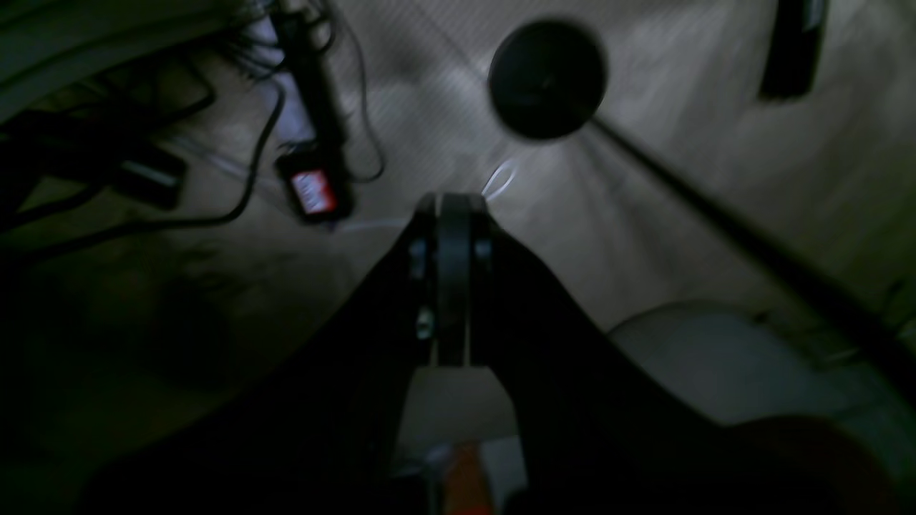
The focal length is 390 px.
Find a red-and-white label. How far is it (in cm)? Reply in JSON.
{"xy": [310, 181], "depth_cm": 65.8}
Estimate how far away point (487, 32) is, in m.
0.632
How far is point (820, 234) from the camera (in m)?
1.034
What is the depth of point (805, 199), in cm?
95.3
